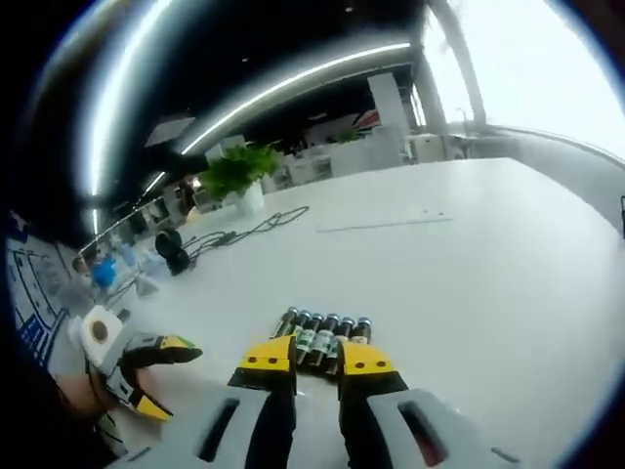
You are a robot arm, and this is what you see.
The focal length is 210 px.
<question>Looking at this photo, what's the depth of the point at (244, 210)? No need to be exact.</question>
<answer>34in.</answer>
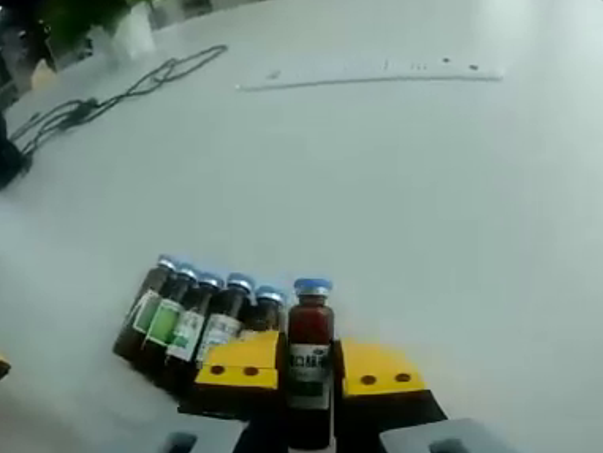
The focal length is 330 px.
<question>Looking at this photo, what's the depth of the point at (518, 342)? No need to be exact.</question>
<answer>5in.</answer>
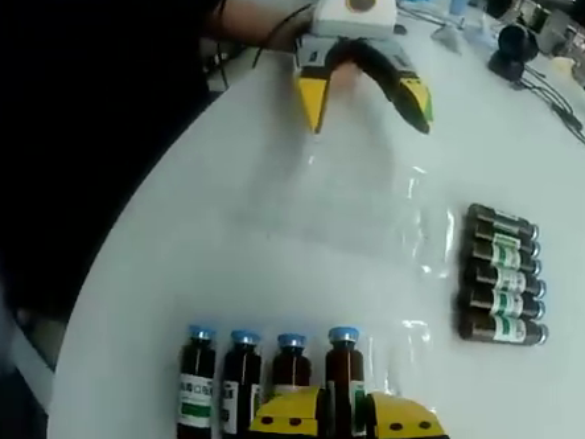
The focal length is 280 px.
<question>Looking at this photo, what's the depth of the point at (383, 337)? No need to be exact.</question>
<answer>6in.</answer>
